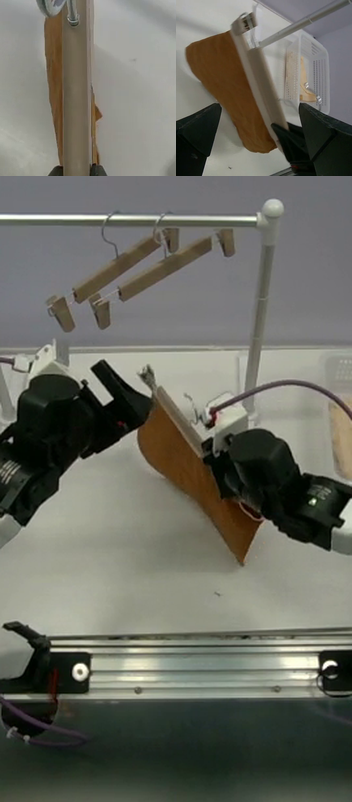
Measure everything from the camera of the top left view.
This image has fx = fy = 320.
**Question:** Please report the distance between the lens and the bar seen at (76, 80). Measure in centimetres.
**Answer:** 12.3 cm

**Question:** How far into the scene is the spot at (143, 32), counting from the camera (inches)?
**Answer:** 17.0 in

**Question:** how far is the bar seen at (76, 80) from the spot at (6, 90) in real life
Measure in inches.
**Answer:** 10.9 in

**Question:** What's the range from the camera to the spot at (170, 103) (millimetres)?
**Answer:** 396 mm

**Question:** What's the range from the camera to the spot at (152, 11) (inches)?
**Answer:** 17.6 in

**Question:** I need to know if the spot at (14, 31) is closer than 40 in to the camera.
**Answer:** yes

